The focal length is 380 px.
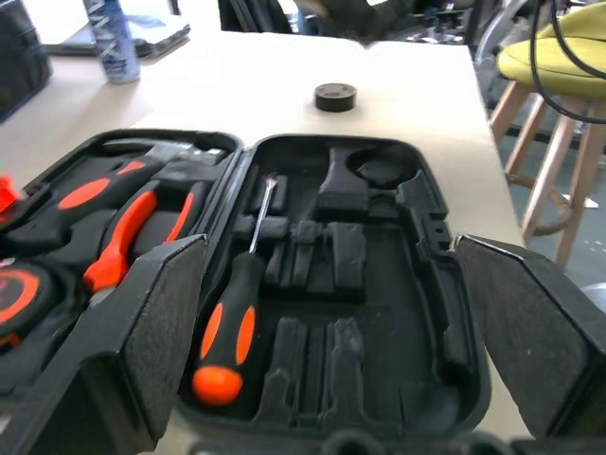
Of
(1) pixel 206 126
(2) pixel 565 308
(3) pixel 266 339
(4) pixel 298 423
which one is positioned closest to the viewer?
(2) pixel 565 308

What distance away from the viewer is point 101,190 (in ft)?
0.859

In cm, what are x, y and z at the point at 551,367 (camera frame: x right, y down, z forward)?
(4.5, 2.5, 6.6)

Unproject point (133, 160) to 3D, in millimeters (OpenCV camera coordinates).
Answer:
(-134, -55, 300)

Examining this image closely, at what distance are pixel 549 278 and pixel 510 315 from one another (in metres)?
0.011

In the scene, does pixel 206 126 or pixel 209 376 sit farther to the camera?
pixel 206 126

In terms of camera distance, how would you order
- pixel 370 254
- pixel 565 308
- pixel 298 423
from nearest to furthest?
1. pixel 565 308
2. pixel 298 423
3. pixel 370 254

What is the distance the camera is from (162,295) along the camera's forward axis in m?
0.072

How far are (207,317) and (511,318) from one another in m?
0.149

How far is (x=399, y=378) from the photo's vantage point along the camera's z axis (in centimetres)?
17.9

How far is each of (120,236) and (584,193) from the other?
118.9cm

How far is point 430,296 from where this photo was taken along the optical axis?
8.13 inches

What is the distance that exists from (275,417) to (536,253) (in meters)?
0.115

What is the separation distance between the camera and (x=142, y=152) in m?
0.327

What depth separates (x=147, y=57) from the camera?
23.58 inches

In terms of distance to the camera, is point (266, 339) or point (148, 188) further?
point (148, 188)

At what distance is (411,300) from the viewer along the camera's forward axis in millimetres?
213

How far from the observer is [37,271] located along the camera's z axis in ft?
0.671

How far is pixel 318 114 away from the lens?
1.422ft

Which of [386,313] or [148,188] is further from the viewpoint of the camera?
[148,188]

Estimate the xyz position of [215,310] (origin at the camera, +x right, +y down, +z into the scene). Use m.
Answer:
(-0.042, 0.040, 0.186)

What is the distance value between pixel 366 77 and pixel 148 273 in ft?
1.696

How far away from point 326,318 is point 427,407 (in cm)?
6.7
